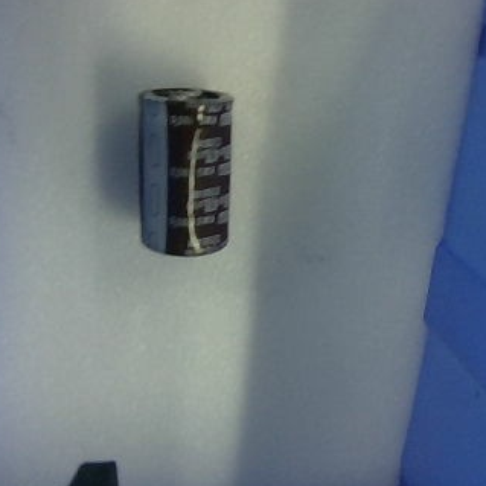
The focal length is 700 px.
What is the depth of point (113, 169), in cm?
25.4
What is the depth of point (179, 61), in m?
0.247
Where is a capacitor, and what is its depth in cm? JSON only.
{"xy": [186, 121], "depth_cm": 22.4}
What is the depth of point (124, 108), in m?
0.248
